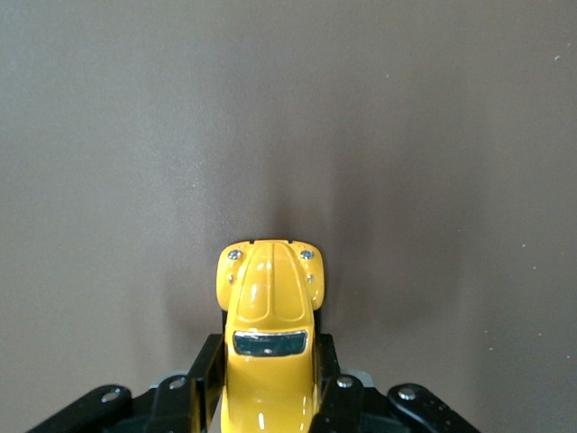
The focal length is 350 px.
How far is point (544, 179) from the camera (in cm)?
17.1
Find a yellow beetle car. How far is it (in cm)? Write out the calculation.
Location: (269, 280)
Endpoints: (224, 336), (314, 336)
Size in pixels = 314 - 224 = 90 px
Actual size ≈ 3.6 cm
Distance from the camera = focal length × actual size / size in pixels = 350 × 3.6 / 90 = 14.0 cm
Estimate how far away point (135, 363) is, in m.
0.169
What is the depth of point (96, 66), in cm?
15.5
